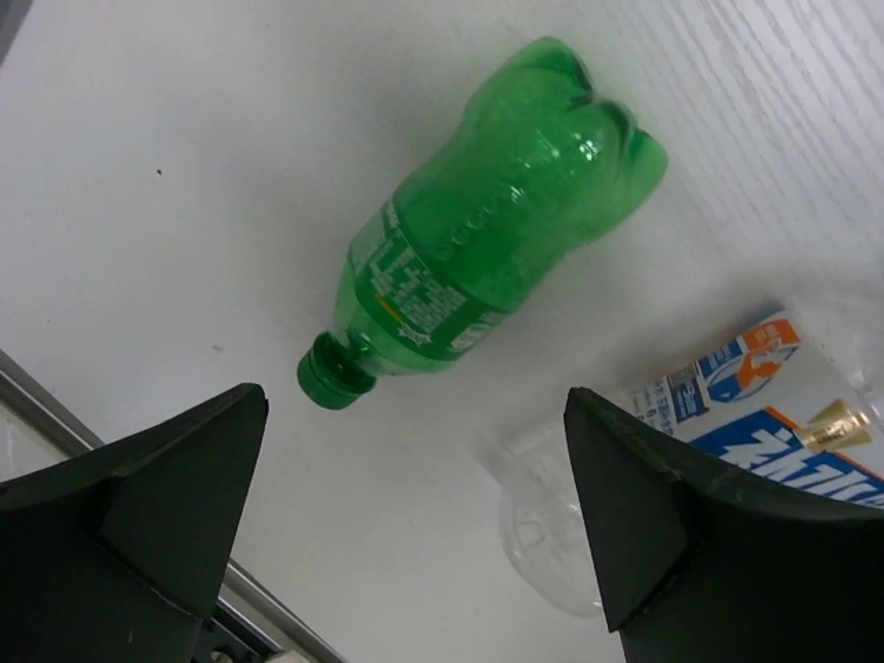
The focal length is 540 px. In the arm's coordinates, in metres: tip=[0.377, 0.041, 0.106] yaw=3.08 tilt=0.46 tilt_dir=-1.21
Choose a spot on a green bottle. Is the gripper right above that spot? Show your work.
Green bottle: at (547, 165)
Going straight down, the gripper lands at: (439, 336)
Error right in the image: about 0.031 m
Error up in the image: about 0.056 m
Image right, in the arm's axes = (cos(yaw), sin(yaw)) = (cos(3.08), sin(3.08)) = (-0.998, 0.062)
Image up, in the arm's axes = (-sin(yaw), cos(yaw)) = (-0.062, -0.998)
Move = error right * image right + error up * image up = 0.031 * (-0.998, 0.062) + 0.056 * (-0.062, -0.998) = (-0.034, -0.054) m
Target = tip + move = (0.377, 0.041) + (-0.034, -0.054) = (0.343, -0.013) m
Length of the move = sqrt((-0.034)^2 + (-0.054)^2) = 0.064 m
Lined up (within 0.02 m)? 0.064 >= 0.02, so no
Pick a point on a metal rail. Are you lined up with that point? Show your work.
Metal rail: at (35, 406)
Going straight down, the gripper lands at: (439, 336)
Error right in the image: about -0.283 m
Error up in the image: about -0.116 m
Image right, in the arm's axes = (cos(yaw), sin(yaw)) = (cos(3.08), sin(3.08)) = (-0.998, 0.062)
Image up, in the arm's axes = (-sin(yaw), cos(yaw)) = (-0.062, -0.998)
Move = error right * image right + error up * image up = -0.283 * (-0.998, 0.062) + (-0.116) * (-0.062, -0.998) = (0.290, 0.098) m
Target = tip + move = (0.377, 0.041) + (0.290, 0.098) = (0.667, 0.139) m
Length of the move = sqrt(0.290^2 + 0.098^2) = 0.306 m
Lined up (within 0.02 m)? 0.306 >= 0.02, so no
